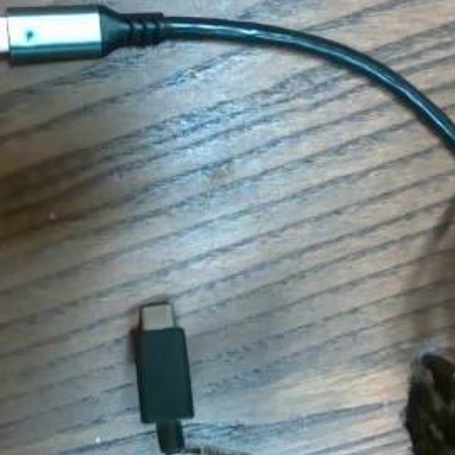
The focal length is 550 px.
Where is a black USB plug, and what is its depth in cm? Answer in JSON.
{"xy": [164, 391], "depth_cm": 13.0}
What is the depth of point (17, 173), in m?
0.132
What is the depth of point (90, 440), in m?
0.140
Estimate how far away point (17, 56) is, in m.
0.122
